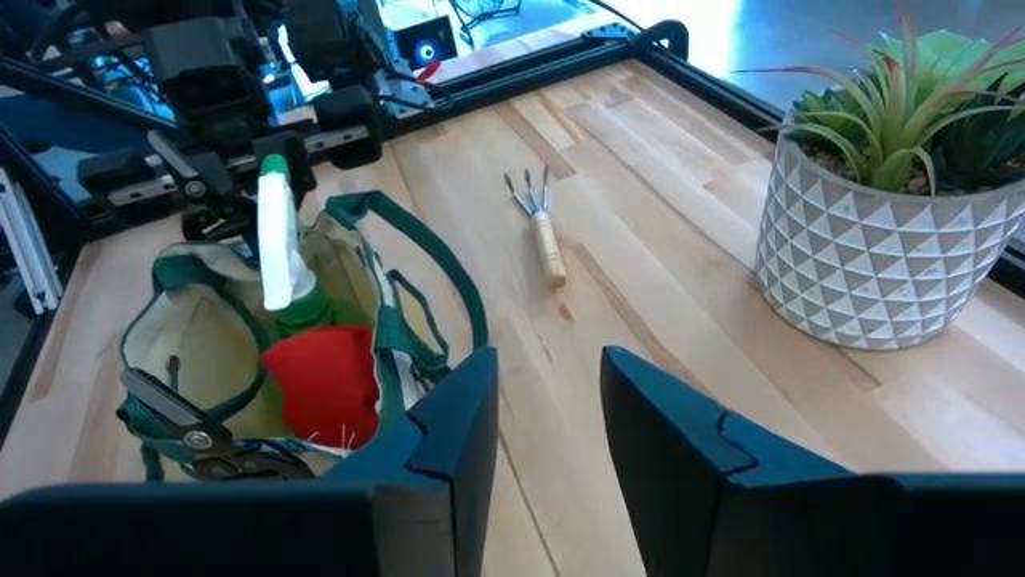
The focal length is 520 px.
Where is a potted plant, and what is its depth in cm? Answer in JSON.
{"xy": [894, 202], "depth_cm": 26.0}
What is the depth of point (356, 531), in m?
0.034
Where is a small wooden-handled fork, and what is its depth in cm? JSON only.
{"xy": [535, 205], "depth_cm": 50.3}
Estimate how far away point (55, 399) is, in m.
0.430
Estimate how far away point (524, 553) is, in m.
0.289
